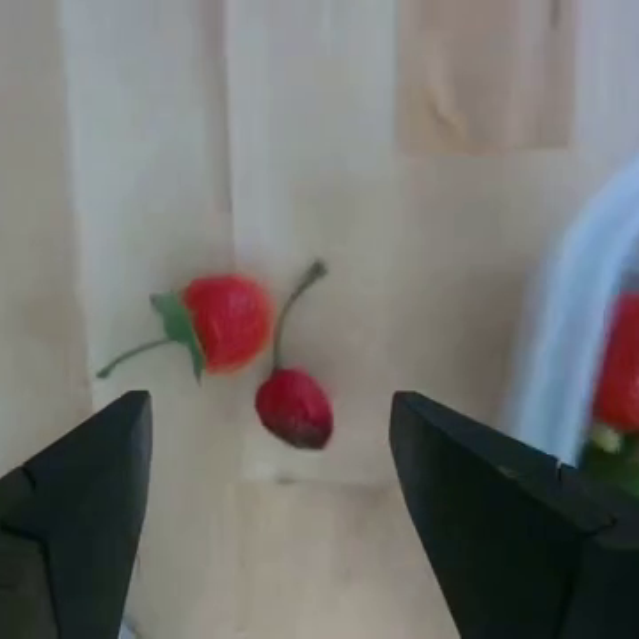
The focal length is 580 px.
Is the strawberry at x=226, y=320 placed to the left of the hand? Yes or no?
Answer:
Yes.
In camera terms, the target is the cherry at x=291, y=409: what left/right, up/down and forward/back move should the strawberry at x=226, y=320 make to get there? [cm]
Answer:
Right 1.7 centimeters; down 2.3 centimeters; forward 0.4 centimeters.
